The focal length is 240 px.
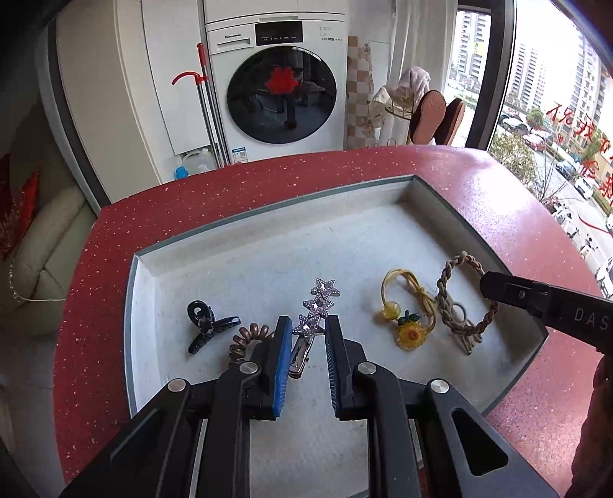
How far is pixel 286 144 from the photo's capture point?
1.057 m

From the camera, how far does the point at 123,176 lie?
0.644 m

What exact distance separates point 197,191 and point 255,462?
0.298 m

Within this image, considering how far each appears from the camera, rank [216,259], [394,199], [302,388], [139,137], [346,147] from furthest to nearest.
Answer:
[346,147]
[139,137]
[394,199]
[216,259]
[302,388]

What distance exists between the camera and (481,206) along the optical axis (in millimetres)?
252

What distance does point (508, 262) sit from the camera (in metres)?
0.195

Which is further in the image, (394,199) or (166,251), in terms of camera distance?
(394,199)

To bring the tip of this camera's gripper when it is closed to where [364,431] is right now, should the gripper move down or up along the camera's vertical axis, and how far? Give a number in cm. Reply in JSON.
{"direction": "down", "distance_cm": 6.9}

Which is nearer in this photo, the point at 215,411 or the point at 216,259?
the point at 215,411

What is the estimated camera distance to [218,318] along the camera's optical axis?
0.165m

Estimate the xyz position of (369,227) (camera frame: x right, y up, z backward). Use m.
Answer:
(0.058, 0.033, -0.219)

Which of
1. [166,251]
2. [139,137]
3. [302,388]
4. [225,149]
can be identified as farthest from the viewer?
[225,149]

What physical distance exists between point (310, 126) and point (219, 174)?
35.04 inches

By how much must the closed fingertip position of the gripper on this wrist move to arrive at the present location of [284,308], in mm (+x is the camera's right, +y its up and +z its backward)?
(-18, 1, -39)

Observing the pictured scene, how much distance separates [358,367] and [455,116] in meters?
0.965

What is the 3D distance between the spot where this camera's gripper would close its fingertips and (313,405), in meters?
0.054

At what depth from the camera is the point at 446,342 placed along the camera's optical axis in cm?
14.6

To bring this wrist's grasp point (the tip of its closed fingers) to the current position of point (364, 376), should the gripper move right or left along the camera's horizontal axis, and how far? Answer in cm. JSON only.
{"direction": "right", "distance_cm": 2.0}

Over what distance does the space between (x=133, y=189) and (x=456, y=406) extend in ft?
3.384

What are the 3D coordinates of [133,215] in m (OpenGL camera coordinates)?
(-0.246, 0.066, -0.259)

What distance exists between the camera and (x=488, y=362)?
0.434 feet

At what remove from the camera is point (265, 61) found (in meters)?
0.702

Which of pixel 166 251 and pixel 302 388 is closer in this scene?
pixel 302 388

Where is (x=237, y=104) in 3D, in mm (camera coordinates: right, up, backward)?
(-313, 687, -827)

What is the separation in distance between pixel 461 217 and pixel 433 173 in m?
0.145

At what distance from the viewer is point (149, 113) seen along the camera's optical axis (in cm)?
62.0
